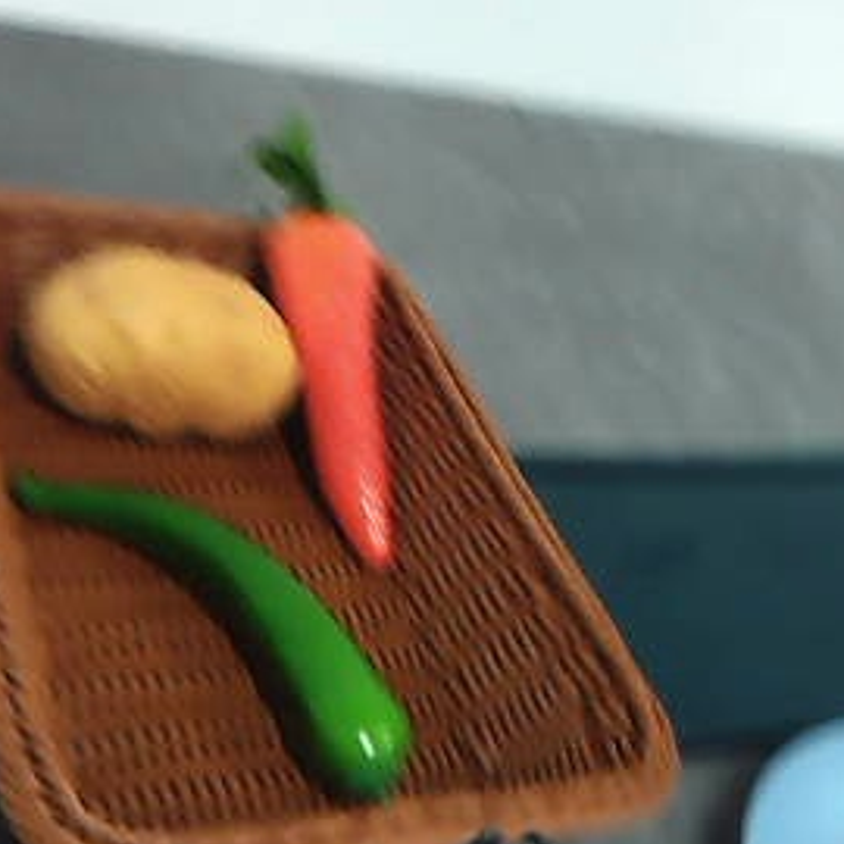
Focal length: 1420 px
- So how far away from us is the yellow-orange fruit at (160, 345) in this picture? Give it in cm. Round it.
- ~47 centimeters
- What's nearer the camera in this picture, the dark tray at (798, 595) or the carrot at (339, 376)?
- the carrot
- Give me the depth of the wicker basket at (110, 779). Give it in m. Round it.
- ~0.40 meters
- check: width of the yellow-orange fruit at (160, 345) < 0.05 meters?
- nope
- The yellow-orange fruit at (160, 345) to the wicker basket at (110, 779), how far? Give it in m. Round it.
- ~0.15 meters
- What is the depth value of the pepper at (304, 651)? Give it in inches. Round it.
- ~17 inches
